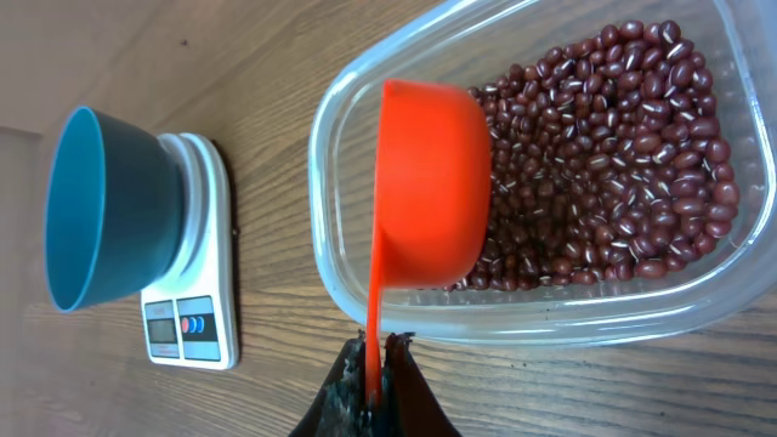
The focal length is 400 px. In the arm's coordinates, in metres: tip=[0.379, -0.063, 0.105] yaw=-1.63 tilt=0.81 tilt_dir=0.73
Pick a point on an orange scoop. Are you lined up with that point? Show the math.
Orange scoop: pixel (432, 182)
Where the gripper would land if it went straight down: (465, 334)
Gap right in the image ≈ 0.012 m (as if seen from straight overhead; perspective puts the point's pixel left of the landing spot)
Gap up in the image ≈ 0.043 m
Image right, in the arm's axes = (cos(yaw), sin(yaw)) = (cos(-1.63), sin(-1.63)) = (-0.059, -0.998)
Image up, in the arm's axes = (-sin(yaw), cos(yaw)) = (0.998, -0.059)
Move = gap right · image right + gap up · image up = 0.012 · (-0.059, -0.998) + 0.043 · (0.998, -0.059) = (0.042, -0.015) m
Target = tip + move = (0.379, -0.063) + (0.042, -0.015) = (0.421, -0.078) m
Distance to move = √(0.042² + (-0.015)²) = 0.045 m
Lined up (within 0.02 m)? 0.045 ≥ 0.02, so no
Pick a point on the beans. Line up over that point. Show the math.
Beans: pixel (607, 182)
Where the gripper would land if it went straight down: (465, 334)
Gap right in the image ≈ 0.038 m
Gap up in the image ≈ 0.054 m
Image right, in the arm's axes = (cos(yaw), sin(yaw)) = (cos(-1.63), sin(-1.63)) = (-0.059, -0.998)
Image up, in the arm's axes = (-sin(yaw), cos(yaw)) = (0.998, -0.059)
Move = gap right · image right + gap up · image up = 0.038 · (-0.059, -0.998) + 0.054 · (0.998, -0.059) = (0.052, -0.041) m
Target = tip + move = (0.379, -0.063) + (0.052, -0.041) = (0.431, -0.104) m
Distance to move = √(0.052² + (-0.041)²) = 0.066 m
Lined up already (within 0.02 m)? 0.066 ≥ 0.02, so no
